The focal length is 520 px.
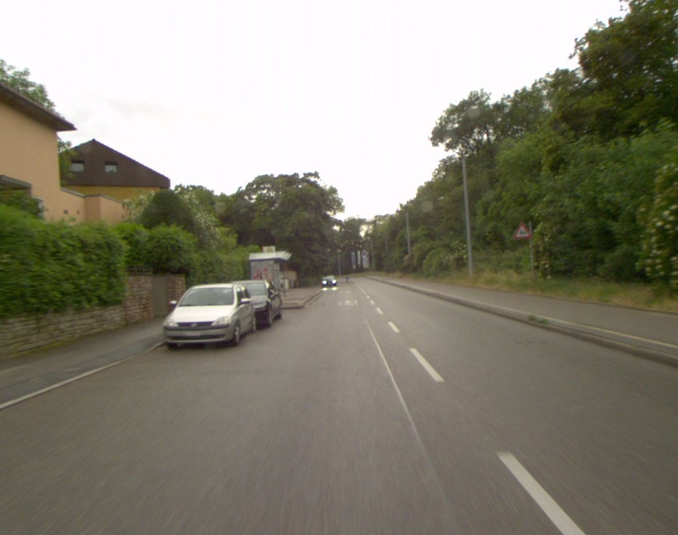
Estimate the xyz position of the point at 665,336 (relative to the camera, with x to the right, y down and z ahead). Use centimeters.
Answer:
(633, 134, 1006)

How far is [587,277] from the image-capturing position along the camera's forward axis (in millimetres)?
21650

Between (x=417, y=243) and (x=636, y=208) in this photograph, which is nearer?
(x=636, y=208)

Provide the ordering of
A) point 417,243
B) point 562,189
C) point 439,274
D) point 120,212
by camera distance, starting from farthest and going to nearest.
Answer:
point 417,243
point 439,274
point 120,212
point 562,189

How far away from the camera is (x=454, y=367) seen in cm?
875

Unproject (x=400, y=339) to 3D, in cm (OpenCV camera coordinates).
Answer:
(146, 173, 1232)

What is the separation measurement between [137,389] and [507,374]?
18.9 feet

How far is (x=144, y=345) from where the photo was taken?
41.1 ft

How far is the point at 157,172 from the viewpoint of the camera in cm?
4359

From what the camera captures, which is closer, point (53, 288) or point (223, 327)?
point (223, 327)

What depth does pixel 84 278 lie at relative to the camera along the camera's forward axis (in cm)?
1413

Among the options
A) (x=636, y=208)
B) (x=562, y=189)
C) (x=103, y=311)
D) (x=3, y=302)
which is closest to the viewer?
(x=3, y=302)

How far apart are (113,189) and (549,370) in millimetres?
40793

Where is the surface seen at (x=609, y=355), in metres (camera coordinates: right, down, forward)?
(4.81, 1.58, 9.20)

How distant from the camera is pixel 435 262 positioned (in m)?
48.2

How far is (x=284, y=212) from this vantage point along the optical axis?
76138 millimetres

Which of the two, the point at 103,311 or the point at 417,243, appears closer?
the point at 103,311

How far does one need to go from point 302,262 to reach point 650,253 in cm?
6482

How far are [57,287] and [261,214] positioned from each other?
206 ft

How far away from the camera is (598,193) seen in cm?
1980

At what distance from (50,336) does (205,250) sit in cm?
1484

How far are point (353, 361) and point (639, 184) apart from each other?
12.9 m

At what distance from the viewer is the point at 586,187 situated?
21.1 metres
